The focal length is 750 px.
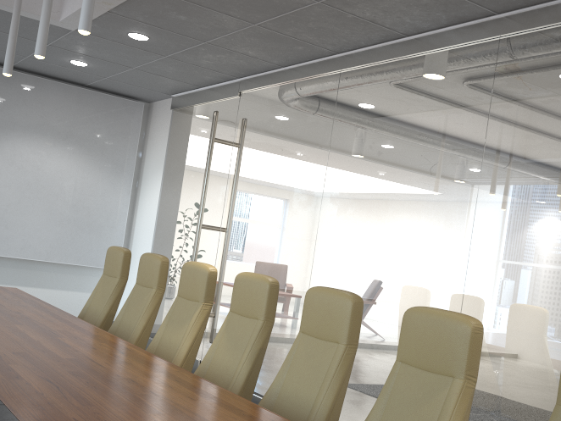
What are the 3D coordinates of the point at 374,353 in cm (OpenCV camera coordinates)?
(78, 118, 611)

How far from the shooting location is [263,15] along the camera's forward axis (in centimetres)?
642

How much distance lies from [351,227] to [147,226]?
15.9 ft

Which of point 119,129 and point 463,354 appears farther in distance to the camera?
point 119,129

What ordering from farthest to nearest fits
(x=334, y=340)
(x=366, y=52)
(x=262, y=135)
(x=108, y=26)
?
1. (x=262, y=135)
2. (x=108, y=26)
3. (x=366, y=52)
4. (x=334, y=340)

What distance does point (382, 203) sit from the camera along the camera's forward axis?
20.8 ft

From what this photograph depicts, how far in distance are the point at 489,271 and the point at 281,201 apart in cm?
298

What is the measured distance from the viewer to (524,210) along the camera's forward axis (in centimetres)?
503

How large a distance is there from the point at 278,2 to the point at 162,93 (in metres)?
4.85

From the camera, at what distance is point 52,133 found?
34.7ft

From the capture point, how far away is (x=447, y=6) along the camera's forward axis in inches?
216

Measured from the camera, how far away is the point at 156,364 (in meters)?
3.81

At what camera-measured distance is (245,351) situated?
426 centimetres

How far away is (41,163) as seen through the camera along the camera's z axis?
10.5 metres

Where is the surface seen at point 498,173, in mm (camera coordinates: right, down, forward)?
(1552, -266, 5282)

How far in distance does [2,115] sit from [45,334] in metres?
6.64

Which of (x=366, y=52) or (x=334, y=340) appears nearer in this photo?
(x=334, y=340)

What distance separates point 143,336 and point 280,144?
3073mm

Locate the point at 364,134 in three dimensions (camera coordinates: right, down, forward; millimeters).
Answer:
(754, -679, 6713)

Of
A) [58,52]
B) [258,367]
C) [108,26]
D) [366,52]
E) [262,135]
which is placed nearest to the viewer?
[258,367]

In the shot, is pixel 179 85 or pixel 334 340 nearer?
pixel 334 340

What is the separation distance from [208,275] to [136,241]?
20.7 ft

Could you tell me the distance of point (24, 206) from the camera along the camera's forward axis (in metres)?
10.4
